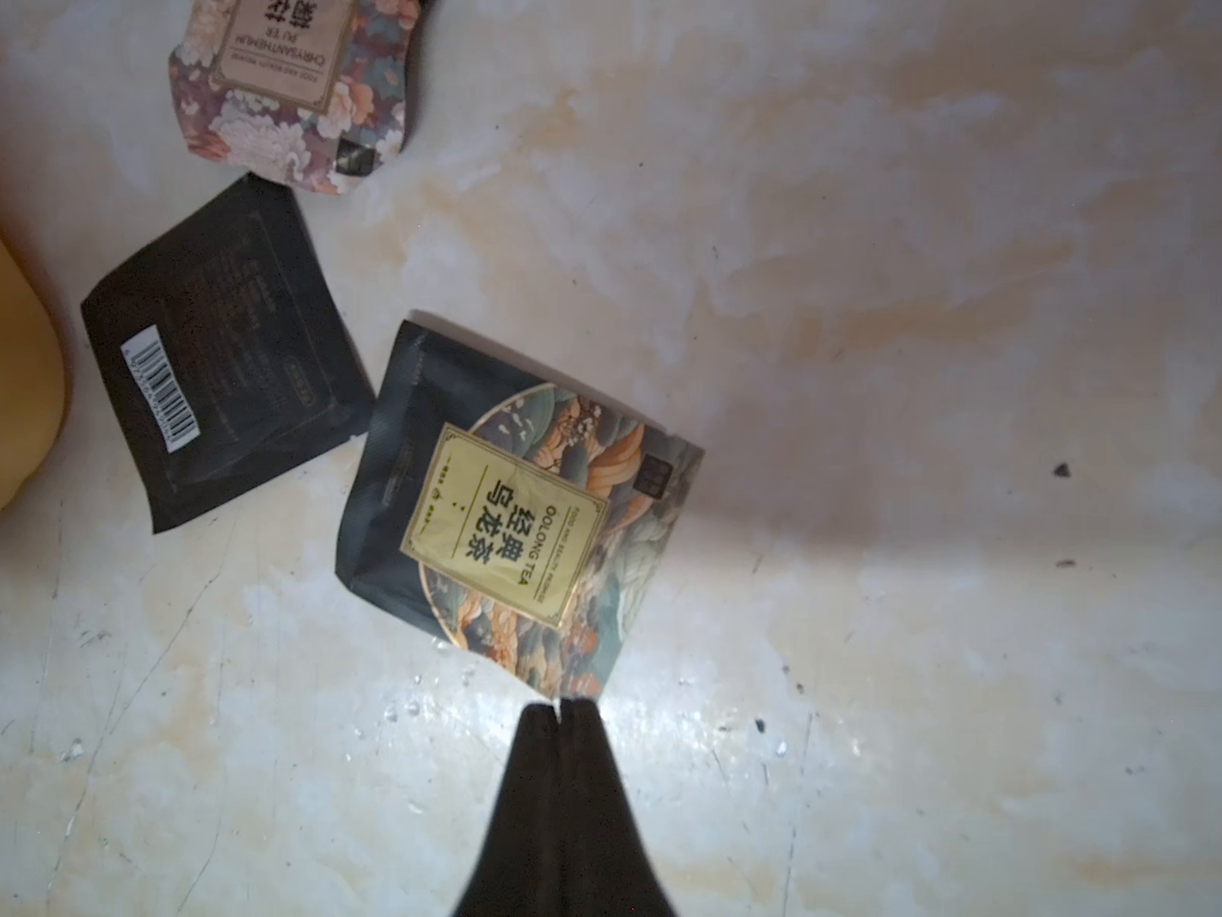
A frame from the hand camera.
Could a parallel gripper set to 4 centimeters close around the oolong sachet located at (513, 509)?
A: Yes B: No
B: No

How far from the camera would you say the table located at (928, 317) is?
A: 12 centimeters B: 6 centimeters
A: 12 centimeters

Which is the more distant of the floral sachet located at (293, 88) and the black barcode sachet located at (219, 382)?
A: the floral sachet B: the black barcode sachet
B: the black barcode sachet

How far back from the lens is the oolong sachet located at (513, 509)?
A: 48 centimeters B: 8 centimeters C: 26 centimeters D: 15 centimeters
D: 15 centimeters

